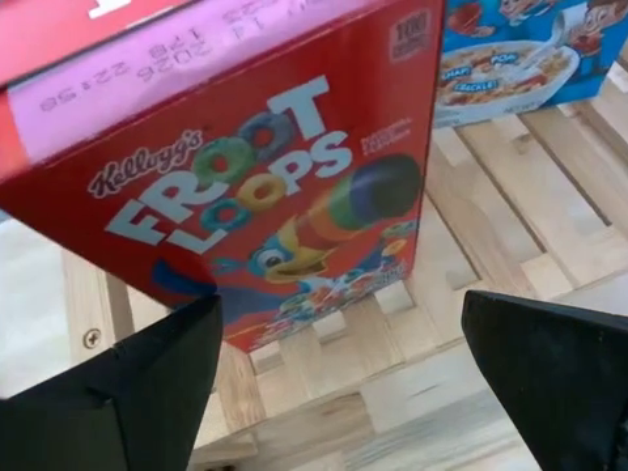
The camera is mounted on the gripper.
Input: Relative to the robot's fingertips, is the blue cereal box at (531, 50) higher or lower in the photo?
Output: higher
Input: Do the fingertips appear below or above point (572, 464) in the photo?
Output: above
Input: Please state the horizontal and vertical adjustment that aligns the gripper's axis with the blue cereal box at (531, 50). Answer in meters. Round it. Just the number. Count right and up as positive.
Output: (0.07, 0.07)
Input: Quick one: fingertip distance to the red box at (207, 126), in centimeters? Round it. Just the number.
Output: 6
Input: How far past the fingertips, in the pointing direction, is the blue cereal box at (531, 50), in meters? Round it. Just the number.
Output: 0.07
